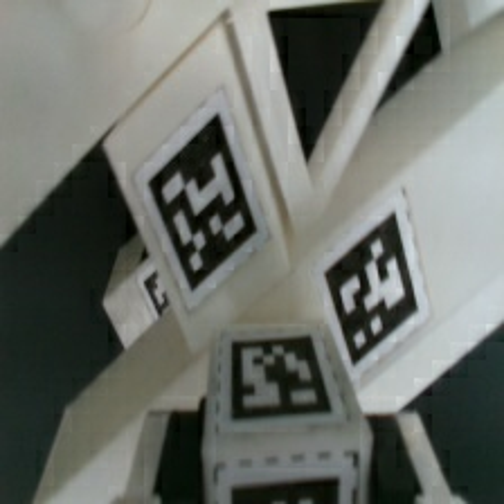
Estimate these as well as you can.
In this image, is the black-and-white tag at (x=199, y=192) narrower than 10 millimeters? no
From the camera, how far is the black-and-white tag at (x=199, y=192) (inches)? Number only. 3.7
